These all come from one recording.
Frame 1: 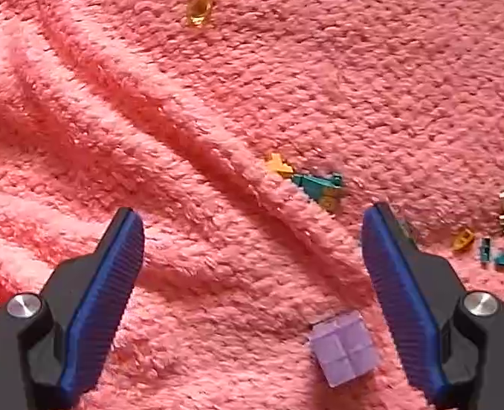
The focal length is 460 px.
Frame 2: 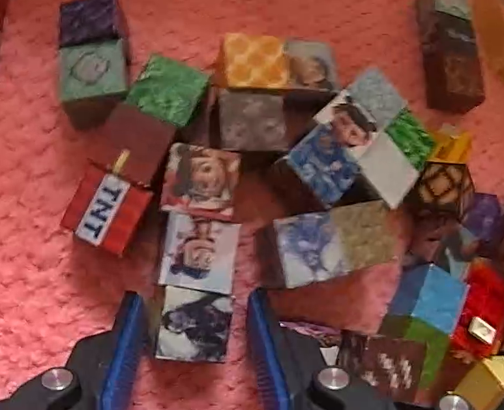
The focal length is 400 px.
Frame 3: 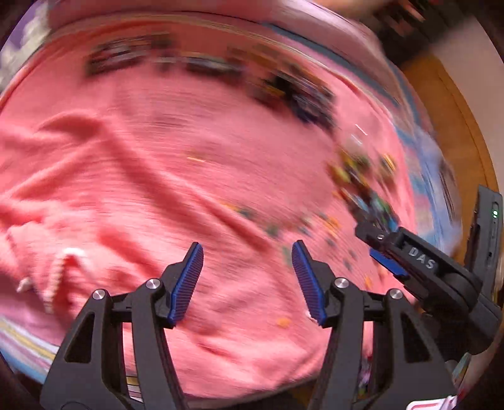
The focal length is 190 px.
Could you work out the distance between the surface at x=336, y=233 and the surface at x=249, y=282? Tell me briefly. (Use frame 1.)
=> The surface at x=336, y=233 and the surface at x=249, y=282 are 4.0 centimeters apart.
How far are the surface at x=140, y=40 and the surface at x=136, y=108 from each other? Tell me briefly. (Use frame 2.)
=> The estimated distance from the surface at x=136, y=108 to the surface at x=140, y=40 is 4.2 centimeters.
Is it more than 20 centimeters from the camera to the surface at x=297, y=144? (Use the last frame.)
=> Yes.
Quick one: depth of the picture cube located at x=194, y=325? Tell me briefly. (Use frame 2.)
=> The estimated depth of the picture cube located at x=194, y=325 from the camera is 10.1 centimeters.
